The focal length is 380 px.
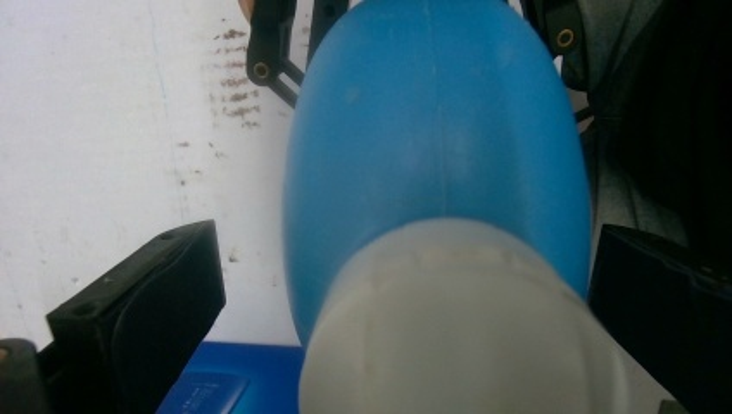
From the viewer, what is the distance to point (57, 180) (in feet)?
1.04

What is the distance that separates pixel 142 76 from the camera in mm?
290

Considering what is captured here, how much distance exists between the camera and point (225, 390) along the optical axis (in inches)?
11.38

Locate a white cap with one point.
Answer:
[458, 328]

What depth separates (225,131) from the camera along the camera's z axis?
0.974 ft

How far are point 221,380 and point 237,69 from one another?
0.24 metres

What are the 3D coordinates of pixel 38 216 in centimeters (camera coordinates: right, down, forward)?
(-29.0, 0.8, 32.8)

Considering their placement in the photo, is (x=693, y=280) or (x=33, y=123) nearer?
(x=693, y=280)

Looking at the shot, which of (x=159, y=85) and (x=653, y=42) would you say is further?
(x=653, y=42)

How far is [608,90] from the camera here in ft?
1.33

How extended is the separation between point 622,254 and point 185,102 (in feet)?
1.00

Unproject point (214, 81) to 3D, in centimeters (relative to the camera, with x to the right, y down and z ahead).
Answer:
(-11.7, -9.7, 28.7)

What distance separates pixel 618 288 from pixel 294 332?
30.1cm

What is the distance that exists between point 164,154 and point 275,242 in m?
0.12

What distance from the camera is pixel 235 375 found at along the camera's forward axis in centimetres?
30.6

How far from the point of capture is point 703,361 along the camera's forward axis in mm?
65

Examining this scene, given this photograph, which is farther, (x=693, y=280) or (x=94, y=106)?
(x=94, y=106)

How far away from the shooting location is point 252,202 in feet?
1.02
